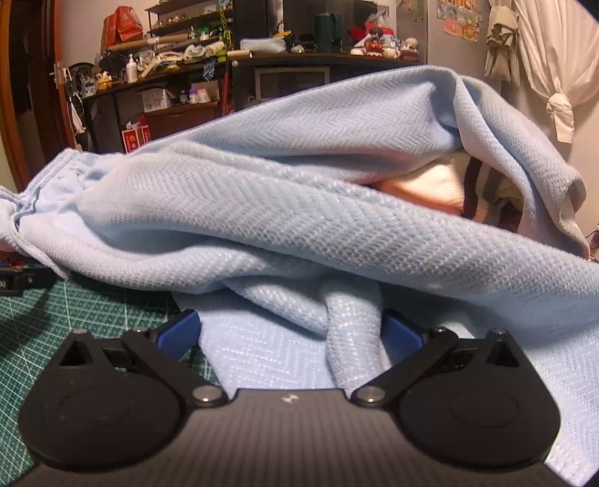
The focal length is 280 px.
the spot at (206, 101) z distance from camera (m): 1.39
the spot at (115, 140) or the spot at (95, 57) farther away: spot at (115, 140)
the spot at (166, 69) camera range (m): 1.23
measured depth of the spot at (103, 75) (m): 1.26
